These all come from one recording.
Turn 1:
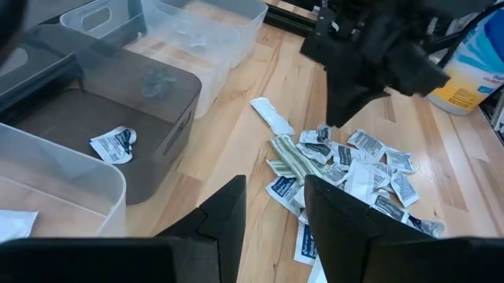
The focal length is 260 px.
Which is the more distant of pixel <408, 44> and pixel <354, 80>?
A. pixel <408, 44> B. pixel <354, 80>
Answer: B
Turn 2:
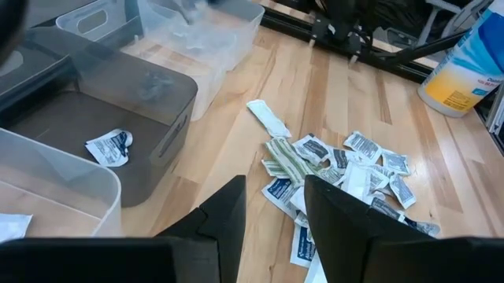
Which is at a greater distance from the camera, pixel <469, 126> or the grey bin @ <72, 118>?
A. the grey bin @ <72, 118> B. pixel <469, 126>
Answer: B
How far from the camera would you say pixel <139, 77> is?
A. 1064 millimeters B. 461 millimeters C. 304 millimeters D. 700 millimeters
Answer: C
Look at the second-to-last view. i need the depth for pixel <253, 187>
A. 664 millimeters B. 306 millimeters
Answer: B
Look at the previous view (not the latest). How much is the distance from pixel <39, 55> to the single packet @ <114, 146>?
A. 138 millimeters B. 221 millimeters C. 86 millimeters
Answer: A
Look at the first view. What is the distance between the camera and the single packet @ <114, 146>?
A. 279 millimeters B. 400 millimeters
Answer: A
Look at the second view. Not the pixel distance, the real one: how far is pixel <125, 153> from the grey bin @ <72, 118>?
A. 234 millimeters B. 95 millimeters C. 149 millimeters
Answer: B
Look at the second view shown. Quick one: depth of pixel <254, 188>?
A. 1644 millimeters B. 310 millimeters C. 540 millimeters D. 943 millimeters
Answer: B
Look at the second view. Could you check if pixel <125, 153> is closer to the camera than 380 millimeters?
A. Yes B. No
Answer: A
